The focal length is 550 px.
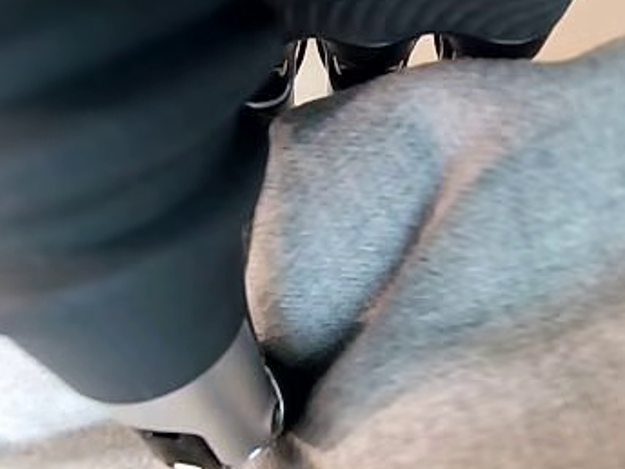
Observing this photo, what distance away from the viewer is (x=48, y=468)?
0.344ft

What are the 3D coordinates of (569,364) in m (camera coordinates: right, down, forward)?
(0.036, 0.018, 0.076)

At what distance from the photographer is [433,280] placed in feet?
0.275

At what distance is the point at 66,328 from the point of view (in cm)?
5.9

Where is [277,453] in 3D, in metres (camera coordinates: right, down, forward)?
(-0.006, 0.037, 0.091)

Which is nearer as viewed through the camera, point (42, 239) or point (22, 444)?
point (42, 239)

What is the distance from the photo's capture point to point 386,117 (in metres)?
0.088

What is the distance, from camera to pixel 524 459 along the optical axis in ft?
0.231

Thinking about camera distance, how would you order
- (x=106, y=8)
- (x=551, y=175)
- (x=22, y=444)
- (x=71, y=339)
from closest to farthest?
1. (x=106, y=8)
2. (x=71, y=339)
3. (x=551, y=175)
4. (x=22, y=444)

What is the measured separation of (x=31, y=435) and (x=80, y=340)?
0.058 m

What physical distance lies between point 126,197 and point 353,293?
4.6cm

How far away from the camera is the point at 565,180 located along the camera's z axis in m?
0.084

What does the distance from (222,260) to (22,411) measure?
0.225 ft

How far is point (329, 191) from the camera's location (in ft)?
0.285

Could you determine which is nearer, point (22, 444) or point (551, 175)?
point (551, 175)

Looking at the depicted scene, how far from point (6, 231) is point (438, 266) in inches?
2.28

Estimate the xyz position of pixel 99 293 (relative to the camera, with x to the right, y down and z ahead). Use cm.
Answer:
(-2.2, 0.6, 5.5)

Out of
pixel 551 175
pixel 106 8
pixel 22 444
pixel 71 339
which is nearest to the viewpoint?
pixel 106 8

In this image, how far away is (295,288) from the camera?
0.089m

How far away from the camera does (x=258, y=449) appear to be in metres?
0.090

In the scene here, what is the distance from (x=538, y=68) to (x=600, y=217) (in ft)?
0.085

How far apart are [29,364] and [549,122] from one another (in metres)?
0.097
